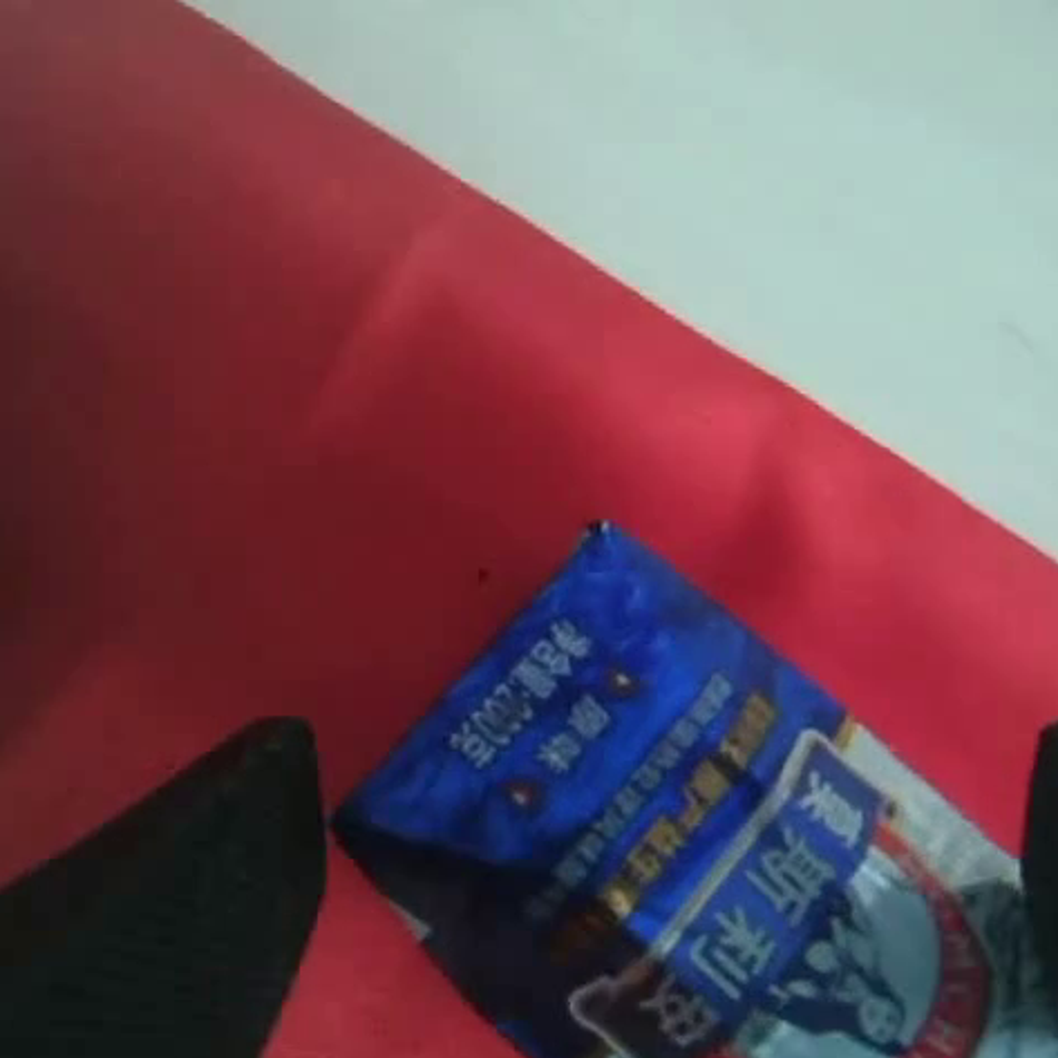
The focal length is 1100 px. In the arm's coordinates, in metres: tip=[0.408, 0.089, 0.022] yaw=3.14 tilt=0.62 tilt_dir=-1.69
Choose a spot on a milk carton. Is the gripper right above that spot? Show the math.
Milk carton: at (676, 828)
Going straight down, the gripper lands at: (684, 803)
Offset right in the picture ~ -0.001 m
Offset up in the picture ~ -0.002 m
Picture right, in the arm's axes = (cos(yaw), sin(yaw)) = (cos(3.14), sin(3.14)) = (-1.000, 0.002)
Picture up, in the arm's axes = (-sin(yaw), cos(yaw)) = (-0.002, -1.000)
Move = offset right * picture right + offset up * picture up = -0.001 * (-1.000, 0.002) + (-0.002) * (-0.002, -1.000) = (0.001, 0.002) m
Target = tip + move = (0.408, 0.089) + (0.001, 0.002) = (0.409, 0.091) m
Length of the move = sqrt(0.001**2 + 0.002**2) = 0.002 m
Lined up (within 0.02 m)? 0.002 < 0.02, so yes
